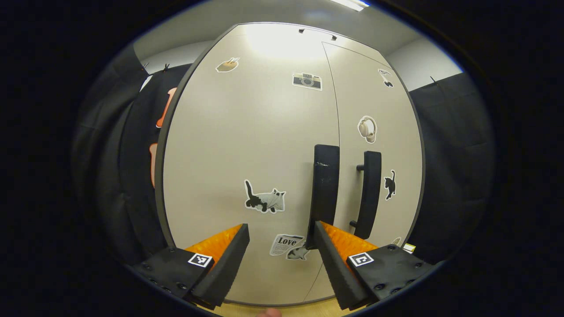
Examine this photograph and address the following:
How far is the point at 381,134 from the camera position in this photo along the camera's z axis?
217mm

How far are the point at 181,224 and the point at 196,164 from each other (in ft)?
0.391

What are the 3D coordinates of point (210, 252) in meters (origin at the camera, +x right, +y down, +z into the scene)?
(-0.053, 0.079, 0.075)

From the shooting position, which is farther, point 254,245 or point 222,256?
point 254,245

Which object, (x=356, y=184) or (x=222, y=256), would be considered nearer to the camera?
(x=222, y=256)

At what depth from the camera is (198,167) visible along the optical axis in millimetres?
175

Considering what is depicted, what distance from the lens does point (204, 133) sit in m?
0.180

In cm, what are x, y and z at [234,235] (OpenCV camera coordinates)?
(-4.4, 8.1, 11.2)

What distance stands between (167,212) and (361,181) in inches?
12.79

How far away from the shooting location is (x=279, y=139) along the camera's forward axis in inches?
7.55

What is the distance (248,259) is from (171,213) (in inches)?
5.92

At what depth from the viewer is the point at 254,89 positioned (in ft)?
0.641

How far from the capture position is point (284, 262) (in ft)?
0.578

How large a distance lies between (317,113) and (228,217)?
218 mm

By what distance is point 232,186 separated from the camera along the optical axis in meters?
0.179

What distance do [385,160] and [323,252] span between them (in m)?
0.218

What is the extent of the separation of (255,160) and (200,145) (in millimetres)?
85

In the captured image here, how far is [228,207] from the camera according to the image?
17.5 centimetres

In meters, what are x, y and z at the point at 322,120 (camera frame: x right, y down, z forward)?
(0.064, -0.071, 0.203)

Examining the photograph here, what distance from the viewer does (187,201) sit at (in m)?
0.169
